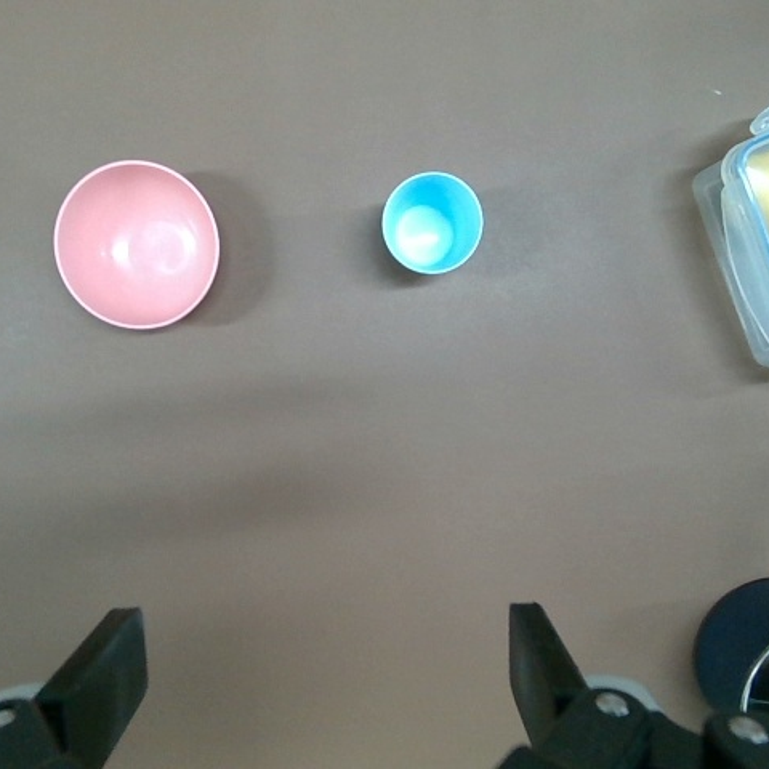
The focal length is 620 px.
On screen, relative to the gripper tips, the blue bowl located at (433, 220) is higher.
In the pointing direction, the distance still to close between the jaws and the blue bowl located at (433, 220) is 16 inches.
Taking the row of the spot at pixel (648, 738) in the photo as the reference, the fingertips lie above it.
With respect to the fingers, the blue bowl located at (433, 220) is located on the right.
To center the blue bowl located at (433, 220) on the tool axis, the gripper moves 3 inches to the right and 6 inches up.
